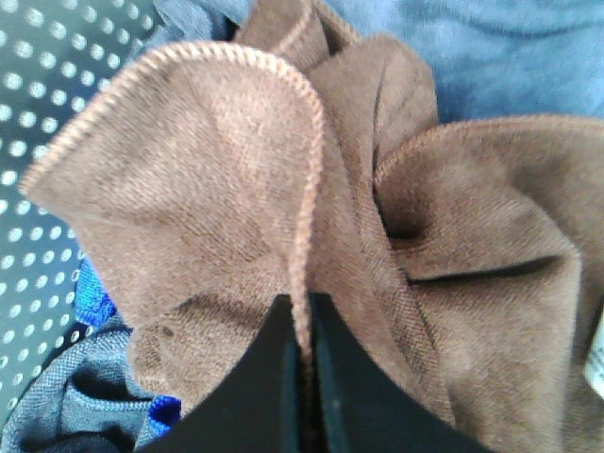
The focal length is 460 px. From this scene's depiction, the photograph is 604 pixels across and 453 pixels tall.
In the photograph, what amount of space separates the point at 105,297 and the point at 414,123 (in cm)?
15.2

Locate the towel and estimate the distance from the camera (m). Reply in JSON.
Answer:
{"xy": [218, 189], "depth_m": 0.137}

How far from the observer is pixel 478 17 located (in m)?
0.184

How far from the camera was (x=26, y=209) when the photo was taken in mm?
169

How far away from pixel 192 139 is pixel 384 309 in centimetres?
7.9

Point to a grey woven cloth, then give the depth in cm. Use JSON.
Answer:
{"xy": [66, 407], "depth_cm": 20.5}

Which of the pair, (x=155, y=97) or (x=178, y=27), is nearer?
(x=155, y=97)

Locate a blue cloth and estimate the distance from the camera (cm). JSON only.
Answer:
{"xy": [510, 48], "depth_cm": 18.1}

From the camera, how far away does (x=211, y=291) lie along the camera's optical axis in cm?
15.8

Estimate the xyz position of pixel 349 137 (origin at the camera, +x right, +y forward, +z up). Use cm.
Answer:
(1.5, 14.0, 2.1)

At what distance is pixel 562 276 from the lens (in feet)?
0.435

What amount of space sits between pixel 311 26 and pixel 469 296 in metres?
0.094

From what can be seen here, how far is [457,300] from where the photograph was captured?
145 millimetres

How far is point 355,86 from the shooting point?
140 millimetres

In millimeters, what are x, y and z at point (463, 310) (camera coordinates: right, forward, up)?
(51, 145, -32)

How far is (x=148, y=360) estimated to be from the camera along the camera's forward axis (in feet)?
0.553

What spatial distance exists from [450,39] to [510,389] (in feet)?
0.430

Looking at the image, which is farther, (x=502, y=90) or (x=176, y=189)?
(x=502, y=90)

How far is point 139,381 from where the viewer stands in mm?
172

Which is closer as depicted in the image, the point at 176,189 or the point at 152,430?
the point at 176,189
